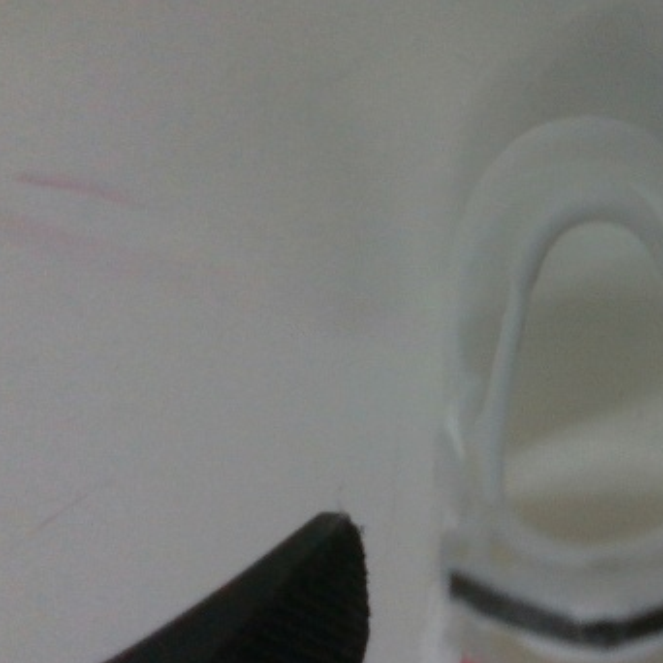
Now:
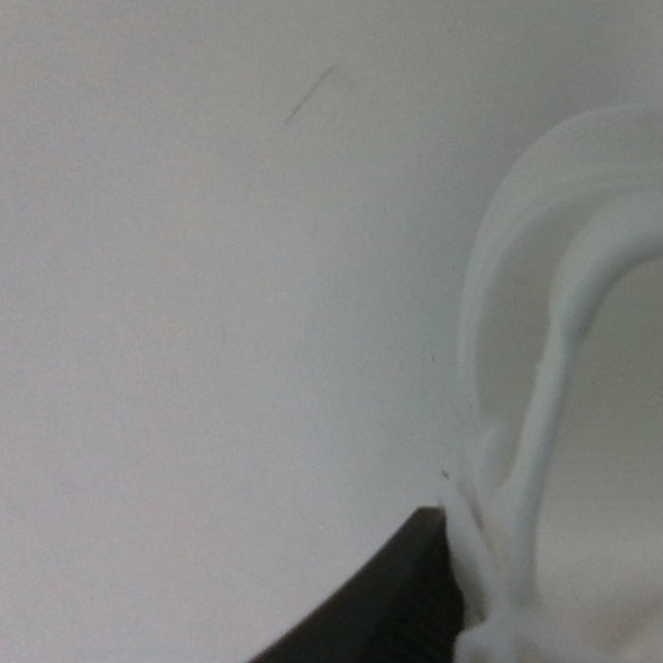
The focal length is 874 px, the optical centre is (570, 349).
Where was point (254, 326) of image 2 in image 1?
out of view
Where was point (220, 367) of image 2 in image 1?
out of view
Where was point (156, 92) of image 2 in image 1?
out of view
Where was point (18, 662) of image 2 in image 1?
out of view
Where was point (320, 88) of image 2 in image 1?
out of view
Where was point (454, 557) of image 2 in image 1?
on the gripper
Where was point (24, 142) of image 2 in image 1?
out of view
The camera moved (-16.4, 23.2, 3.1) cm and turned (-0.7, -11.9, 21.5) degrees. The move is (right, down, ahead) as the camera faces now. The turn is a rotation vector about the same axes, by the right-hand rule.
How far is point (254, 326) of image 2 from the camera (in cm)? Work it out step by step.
Match in image 1: out of view, so can't triangulate
Estimated depth ~ 19.9 cm
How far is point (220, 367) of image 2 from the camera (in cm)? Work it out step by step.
Match in image 1: out of view, so can't triangulate
Estimated depth ~ 20.1 cm
